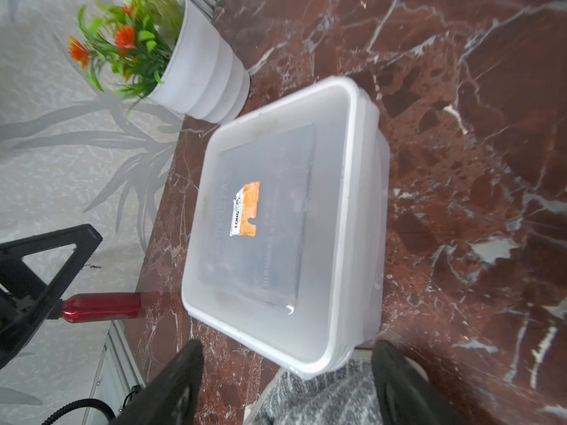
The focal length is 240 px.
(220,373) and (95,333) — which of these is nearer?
(220,373)

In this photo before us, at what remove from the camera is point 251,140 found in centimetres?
20.4

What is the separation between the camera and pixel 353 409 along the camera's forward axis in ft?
0.44

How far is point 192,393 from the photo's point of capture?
85 millimetres

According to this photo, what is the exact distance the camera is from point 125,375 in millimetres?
460

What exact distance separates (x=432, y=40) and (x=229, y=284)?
0.820 feet

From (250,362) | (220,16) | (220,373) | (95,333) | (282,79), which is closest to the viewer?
(250,362)

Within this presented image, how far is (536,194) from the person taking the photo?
0.14 metres

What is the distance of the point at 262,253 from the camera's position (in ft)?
0.55

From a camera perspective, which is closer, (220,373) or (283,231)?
(283,231)

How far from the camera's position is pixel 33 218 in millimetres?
449

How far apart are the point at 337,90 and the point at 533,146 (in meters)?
0.12

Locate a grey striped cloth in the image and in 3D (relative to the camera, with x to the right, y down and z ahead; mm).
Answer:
(321,397), at (24, 111, 153)

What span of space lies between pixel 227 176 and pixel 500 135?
0.670 feet

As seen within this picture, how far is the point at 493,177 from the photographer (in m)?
0.16

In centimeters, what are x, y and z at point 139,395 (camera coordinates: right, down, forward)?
(-4.0, 4.8, 6.7)

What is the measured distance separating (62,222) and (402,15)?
638 mm

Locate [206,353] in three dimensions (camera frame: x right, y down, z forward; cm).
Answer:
(-10.1, 17.4, 31.4)
